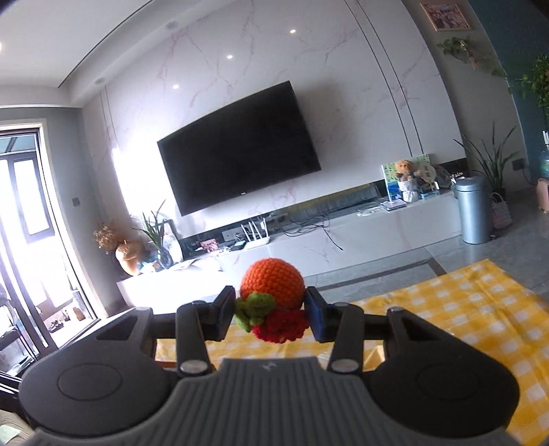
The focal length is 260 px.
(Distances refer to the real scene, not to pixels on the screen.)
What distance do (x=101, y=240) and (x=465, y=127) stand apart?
3394 mm

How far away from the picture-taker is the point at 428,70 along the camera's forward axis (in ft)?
4.578

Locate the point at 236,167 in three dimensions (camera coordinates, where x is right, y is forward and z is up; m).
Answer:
(-0.251, 1.848, 0.475)

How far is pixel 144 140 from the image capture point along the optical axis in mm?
2075

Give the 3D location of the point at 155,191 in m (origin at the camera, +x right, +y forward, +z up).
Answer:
(-1.061, 2.187, 0.367)

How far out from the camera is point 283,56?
163.0 cm

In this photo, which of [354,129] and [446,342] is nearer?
[446,342]

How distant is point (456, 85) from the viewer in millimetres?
1376

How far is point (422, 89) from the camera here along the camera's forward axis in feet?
4.782

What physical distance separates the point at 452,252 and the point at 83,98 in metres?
3.685

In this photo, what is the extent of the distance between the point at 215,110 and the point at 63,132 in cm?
193.8

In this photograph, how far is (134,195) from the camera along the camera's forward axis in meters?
2.259

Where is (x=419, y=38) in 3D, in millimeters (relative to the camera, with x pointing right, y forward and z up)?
(1163, 1318, 1510)

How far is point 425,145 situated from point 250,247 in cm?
151.5

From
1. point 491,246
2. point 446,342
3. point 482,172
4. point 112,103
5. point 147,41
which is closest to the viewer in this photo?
point 446,342

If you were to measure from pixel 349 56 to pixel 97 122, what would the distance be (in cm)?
255.0

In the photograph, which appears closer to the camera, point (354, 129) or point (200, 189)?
point (354, 129)

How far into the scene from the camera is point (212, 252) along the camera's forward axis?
2.129 metres

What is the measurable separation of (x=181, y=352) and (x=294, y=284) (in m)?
0.080

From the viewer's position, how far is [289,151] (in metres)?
1.727

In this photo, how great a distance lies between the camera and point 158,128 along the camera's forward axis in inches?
79.32

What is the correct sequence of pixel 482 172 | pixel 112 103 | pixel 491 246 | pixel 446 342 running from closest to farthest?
pixel 446 342, pixel 491 246, pixel 482 172, pixel 112 103

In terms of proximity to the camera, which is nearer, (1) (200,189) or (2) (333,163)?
(2) (333,163)
